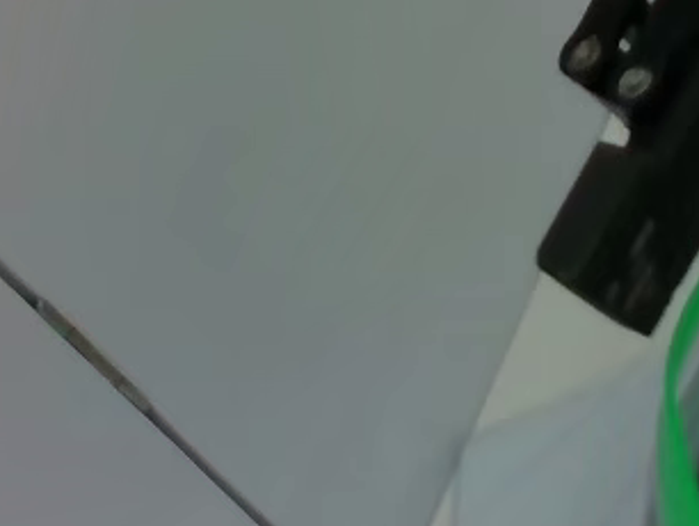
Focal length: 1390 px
Please determine how far apart the spot at 400,172 and the spot at 167,51 are. In cm, please.
10.2 cm

From this vantage point, how far off is the spot at 323,378? In cm, please.
43.2 cm

I'd like the distance from the camera to the spot at 629,353. In cm, please.
46.1 cm

distance from camera to the spot at 519,460? In cm, please.
45.7 cm

How far is the spot at 400,172 from me, looking through this camera? In cm, please.
46.2 cm

Say the depth of the spot at 291,511. In cm, please.
41.9 cm

If I'm looking through this camera, how far away is the spot at 279,195? In cm, please.
42.2 cm

